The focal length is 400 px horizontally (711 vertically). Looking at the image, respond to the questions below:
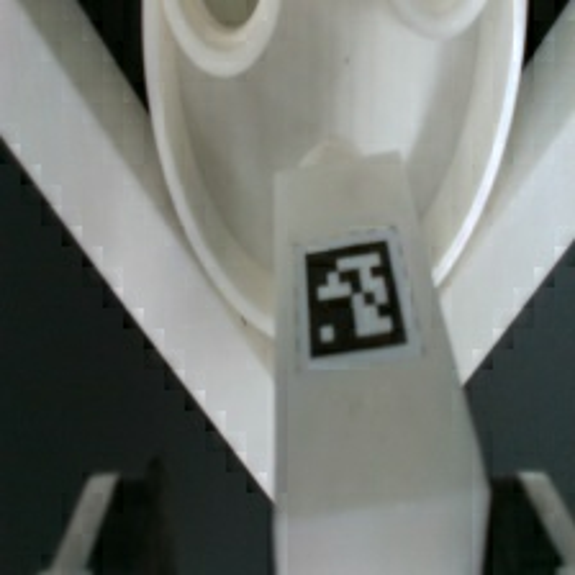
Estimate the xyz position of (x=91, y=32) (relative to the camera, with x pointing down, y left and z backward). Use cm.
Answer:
(-4.6, 6.5, -13.1)

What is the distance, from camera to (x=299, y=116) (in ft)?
0.44

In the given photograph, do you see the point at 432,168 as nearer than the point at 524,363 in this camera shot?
Yes

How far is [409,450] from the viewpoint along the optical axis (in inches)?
2.88

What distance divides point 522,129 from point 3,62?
0.493 feet

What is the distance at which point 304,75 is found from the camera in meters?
0.13

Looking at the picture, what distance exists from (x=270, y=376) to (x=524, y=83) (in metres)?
0.10

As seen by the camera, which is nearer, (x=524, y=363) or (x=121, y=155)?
(x=121, y=155)

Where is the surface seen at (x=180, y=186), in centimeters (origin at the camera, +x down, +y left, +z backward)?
(-1.6, 3.2, -11.9)

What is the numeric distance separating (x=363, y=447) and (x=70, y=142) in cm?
9.2

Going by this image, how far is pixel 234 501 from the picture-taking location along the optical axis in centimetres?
18.1

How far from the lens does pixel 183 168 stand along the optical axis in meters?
0.12

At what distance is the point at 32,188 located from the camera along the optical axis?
14.6cm

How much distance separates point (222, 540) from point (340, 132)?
0.12m

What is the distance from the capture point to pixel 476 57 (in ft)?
0.40

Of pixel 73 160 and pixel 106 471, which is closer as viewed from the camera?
pixel 73 160

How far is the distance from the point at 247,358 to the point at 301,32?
61 millimetres

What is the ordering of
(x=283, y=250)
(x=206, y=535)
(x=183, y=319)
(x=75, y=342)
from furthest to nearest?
(x=206, y=535)
(x=75, y=342)
(x=183, y=319)
(x=283, y=250)

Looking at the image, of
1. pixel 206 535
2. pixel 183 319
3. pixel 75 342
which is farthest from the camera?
pixel 206 535

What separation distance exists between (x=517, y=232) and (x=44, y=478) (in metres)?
0.19

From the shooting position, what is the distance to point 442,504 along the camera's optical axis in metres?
0.07

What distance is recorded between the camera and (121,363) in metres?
0.16

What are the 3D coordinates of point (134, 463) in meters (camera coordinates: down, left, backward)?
(0.044, 0.067, -0.175)
